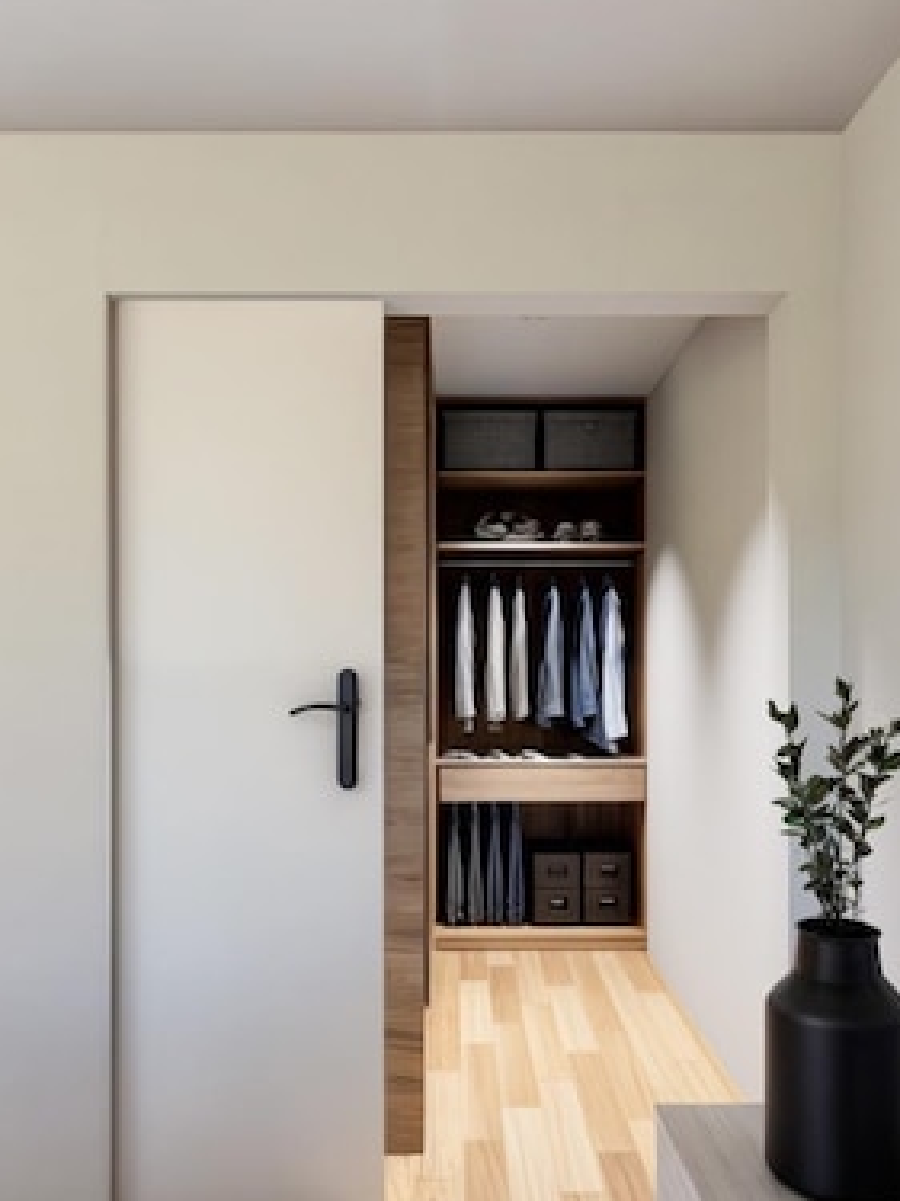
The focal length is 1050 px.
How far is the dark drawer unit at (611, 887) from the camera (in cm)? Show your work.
Endpoints: (607, 849), (607, 925)
True size ≈ 32.4 cm
Size in the image = 925 - 849 = 76 px
Distance from the camera = focal length * true size / size in the image = 1050 * 32.4 / 76 = 447.6 cm
